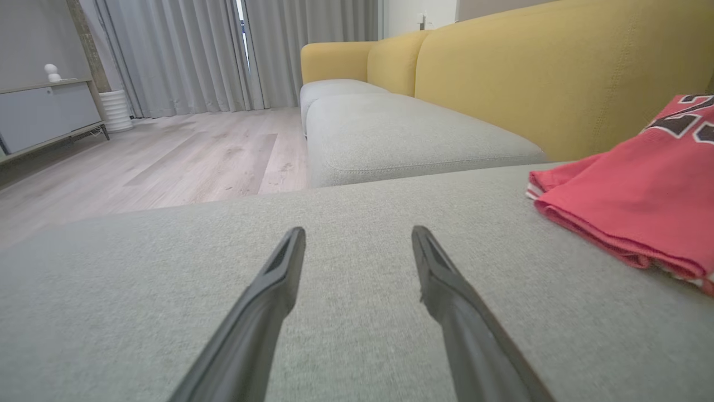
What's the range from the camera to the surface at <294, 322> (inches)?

6.9

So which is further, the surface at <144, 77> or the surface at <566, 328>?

surface at <144, 77>

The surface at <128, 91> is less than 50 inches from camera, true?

no

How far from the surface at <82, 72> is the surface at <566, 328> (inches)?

142.3

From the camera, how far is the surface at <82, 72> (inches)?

90.7

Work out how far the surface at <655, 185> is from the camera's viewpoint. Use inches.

8.9

